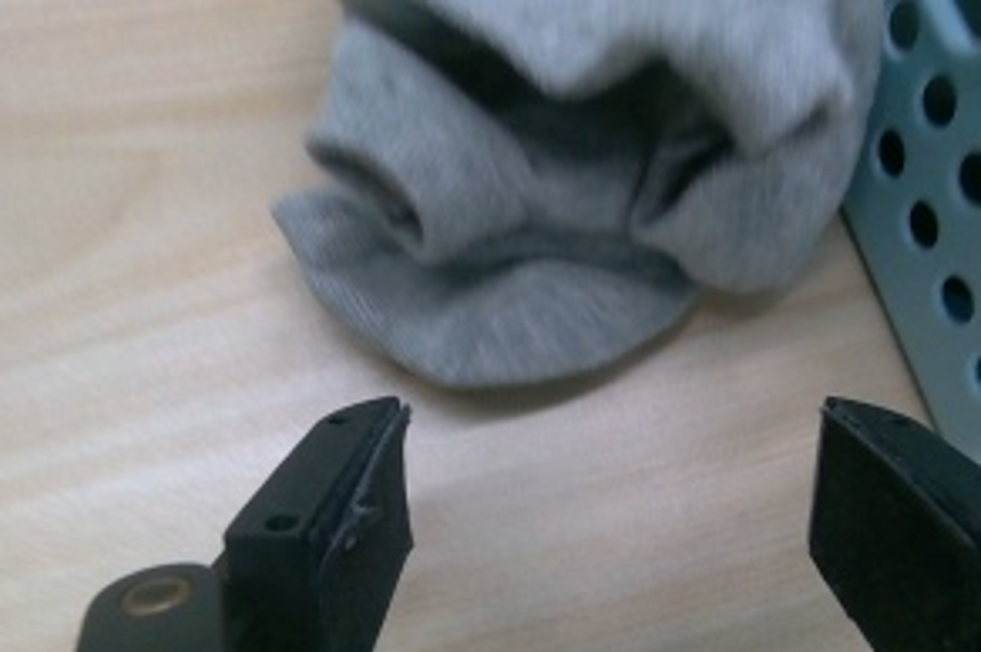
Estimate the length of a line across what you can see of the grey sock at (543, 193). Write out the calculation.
Physical size ≈ 9.3 cm
Edge pixels: (304, 193), (841, 193)
Size in pixels = 841 − 304 = 537 px
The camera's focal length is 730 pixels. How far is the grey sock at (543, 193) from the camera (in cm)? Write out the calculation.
Depth = focal length × physical size / size in pixels = 730 × 9.3 / 537 = 12.6 cm
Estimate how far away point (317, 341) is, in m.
0.138
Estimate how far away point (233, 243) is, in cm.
14.1
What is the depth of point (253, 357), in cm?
13.6
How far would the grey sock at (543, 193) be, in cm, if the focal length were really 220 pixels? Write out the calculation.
Depth = focal length × physical size / size in pixels = 220 × 9.3 / 537 = 3.8 cm
